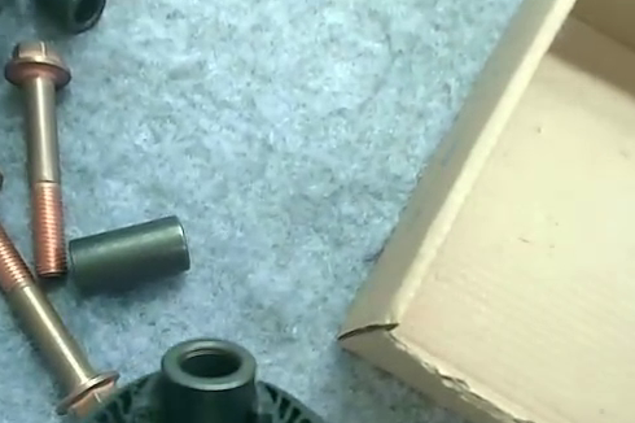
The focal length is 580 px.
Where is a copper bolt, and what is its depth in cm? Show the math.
Location: (36, 69)
Edges: (38, 42), (38, 274)
Size in the image = 274 − 42 = 232 px
Physical size ≈ 7.3 cm
Distance from the camera = focal length × physical size ÷ size in the image = 580 × 7.3 ÷ 232 = 18.2 cm
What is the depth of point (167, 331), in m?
0.186
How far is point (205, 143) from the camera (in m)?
0.198
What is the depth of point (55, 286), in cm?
18.6
